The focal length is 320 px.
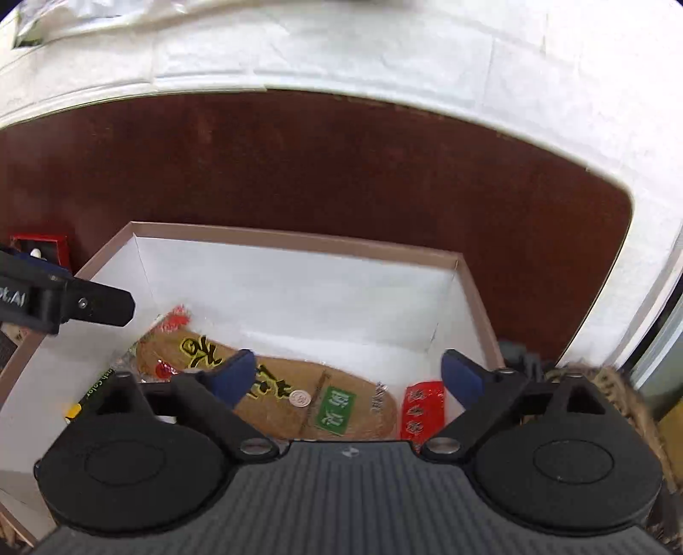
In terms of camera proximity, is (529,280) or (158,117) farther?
(529,280)

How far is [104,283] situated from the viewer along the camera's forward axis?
0.203m

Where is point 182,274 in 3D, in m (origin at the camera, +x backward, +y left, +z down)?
(-0.271, 0.158, -0.004)

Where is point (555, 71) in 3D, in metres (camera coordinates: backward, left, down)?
(-0.208, -0.193, -0.197)

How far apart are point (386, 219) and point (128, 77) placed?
0.944ft

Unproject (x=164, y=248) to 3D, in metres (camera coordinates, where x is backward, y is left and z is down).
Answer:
(-0.254, 0.169, -0.028)

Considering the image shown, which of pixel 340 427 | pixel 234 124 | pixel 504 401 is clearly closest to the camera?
pixel 504 401

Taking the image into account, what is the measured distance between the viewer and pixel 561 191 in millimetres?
231

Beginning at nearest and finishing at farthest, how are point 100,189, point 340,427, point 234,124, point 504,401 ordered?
point 504,401 < point 340,427 < point 234,124 < point 100,189

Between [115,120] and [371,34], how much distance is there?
238 mm

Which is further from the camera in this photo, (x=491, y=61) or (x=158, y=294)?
(x=158, y=294)

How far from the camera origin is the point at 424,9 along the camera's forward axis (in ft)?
0.621

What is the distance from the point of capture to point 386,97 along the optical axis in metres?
0.234

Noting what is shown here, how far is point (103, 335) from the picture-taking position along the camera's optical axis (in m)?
0.205

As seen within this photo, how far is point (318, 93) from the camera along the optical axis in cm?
20.5

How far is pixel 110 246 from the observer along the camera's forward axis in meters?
0.206

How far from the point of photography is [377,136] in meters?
0.220

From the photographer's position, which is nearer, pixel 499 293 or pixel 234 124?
pixel 234 124

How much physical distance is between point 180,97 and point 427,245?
243 mm

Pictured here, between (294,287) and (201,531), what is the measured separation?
248 mm

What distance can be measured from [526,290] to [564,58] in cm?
24.1

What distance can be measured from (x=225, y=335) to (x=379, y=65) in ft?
0.933

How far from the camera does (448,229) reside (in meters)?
0.255
